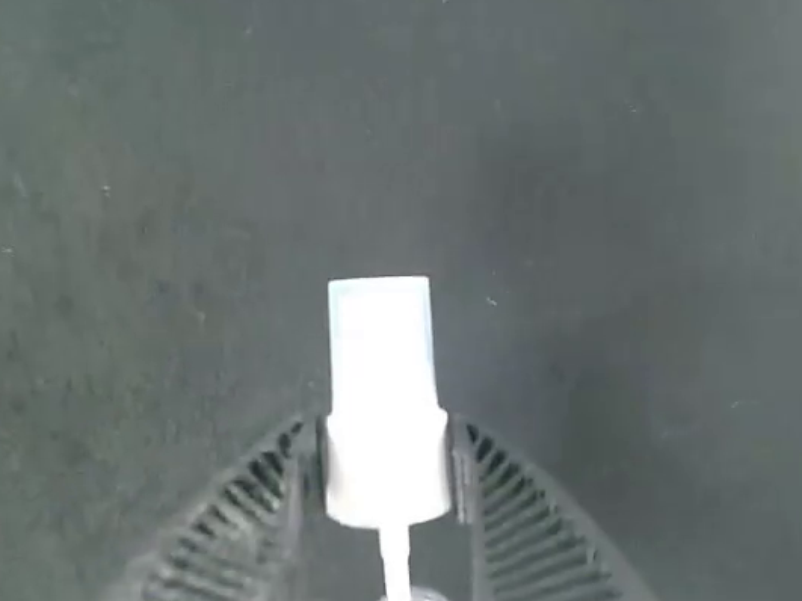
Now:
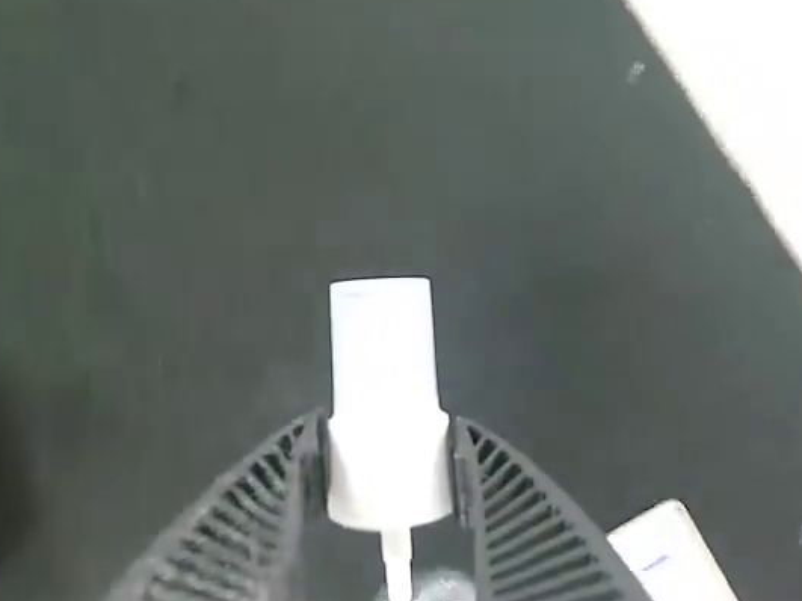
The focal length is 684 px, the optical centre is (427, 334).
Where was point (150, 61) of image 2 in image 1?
out of view
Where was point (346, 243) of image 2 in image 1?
[269, 218]
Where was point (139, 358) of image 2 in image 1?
out of view
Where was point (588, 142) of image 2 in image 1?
[758, 42]
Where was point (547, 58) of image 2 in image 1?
out of view
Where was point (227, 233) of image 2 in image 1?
[41, 177]
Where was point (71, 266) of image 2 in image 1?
out of view
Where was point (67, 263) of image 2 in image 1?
out of view
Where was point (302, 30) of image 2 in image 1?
out of view
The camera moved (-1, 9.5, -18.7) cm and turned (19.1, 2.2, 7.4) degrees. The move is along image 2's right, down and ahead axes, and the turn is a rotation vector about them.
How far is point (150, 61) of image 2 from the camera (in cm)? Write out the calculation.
Match in image 1: out of view, so can't triangulate
Depth ≈ 42.3 cm
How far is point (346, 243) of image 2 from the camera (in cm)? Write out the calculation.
Match in image 1: (269, 218)
Lens distortion: small
With the camera's turn undone = (269, 218) rotated by (-19.1, -2.2, -7.4) degrees = (241, 471)
Disparity in y = 471 - 243 = 228 px
Pixels from centre = 471 - 334 = 137 px
Depth = (focal length × move down - pixels from centre × move ahead) / disparity = (684 × 9.5 - 137 × (-18.7)) / 228 = (6498 - (-2561.9)) / 228 = 9059.9 / 228 = 39.7 cm
